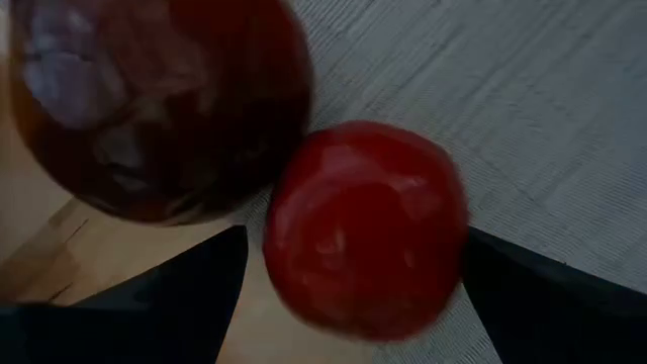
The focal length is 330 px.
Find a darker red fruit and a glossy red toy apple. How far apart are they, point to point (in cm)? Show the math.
Darker red fruit: pixel (152, 101), depth ≈ 7.2 cm
Glossy red toy apple: pixel (360, 228), depth ≈ 8.5 cm
Difference in the image plane ≈ 5.6 cm
Depth difference = 8.5 − 7.2 = 1.3 cm
Straight-line distance = √(difference in the image plane² + depth difference²) = √(5.6² + 1.3²) = 5.7 cm
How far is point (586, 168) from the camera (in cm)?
12.7
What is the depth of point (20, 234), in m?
0.150
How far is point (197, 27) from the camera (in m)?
0.072
